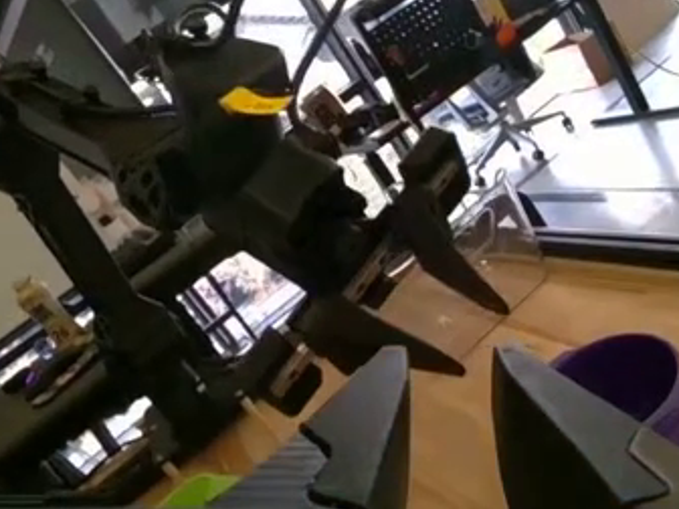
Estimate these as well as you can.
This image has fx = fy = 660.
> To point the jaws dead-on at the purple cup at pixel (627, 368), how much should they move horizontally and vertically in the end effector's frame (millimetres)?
Shift 122 mm right and 135 mm down.
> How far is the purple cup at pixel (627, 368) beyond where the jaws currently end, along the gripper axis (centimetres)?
Something like 23.4 cm.
